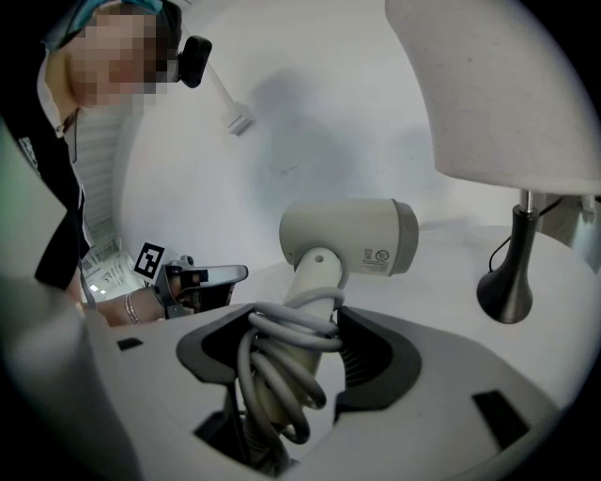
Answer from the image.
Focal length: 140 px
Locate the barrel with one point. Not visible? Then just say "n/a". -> (349, 235)
